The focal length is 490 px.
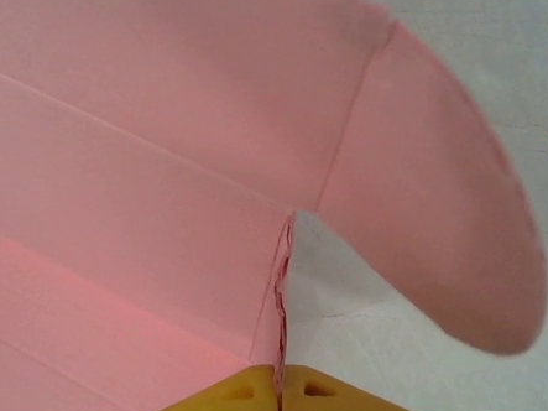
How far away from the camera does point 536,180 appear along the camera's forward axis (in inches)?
8.07

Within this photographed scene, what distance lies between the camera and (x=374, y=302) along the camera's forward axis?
20.3cm

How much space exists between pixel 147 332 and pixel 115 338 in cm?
1.4

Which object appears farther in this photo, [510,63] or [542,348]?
[510,63]

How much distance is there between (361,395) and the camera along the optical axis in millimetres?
77

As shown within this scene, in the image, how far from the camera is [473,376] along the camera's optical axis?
0.194 m

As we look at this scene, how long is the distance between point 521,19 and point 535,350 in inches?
5.68

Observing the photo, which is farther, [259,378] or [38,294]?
[38,294]

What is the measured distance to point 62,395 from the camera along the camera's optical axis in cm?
19.6

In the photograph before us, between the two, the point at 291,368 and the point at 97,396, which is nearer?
the point at 291,368

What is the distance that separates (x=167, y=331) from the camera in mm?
194

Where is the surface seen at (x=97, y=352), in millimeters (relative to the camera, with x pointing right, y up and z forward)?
(-72, -60, 196)

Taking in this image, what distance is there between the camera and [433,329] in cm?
19.9

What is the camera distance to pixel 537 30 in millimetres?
216

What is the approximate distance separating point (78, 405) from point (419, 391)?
0.455 feet

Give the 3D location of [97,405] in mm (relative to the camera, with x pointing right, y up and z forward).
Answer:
(-72, -81, 194)
